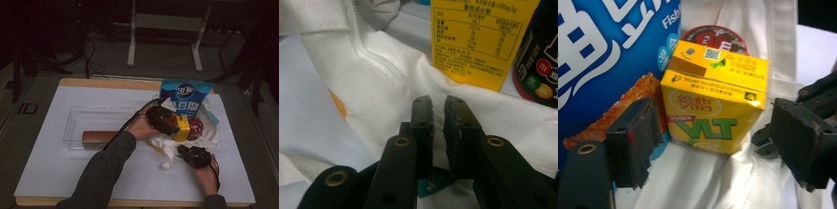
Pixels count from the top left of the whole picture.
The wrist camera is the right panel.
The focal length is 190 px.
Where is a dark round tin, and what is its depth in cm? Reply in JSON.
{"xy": [714, 35], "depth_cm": 18.4}
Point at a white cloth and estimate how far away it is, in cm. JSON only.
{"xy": [704, 183], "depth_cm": 18.5}
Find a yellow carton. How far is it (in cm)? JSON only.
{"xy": [714, 98], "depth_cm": 11.2}
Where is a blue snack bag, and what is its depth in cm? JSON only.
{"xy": [577, 55], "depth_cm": 7.7}
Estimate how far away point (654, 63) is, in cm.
12.3
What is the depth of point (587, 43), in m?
0.079
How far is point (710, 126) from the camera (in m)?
0.144
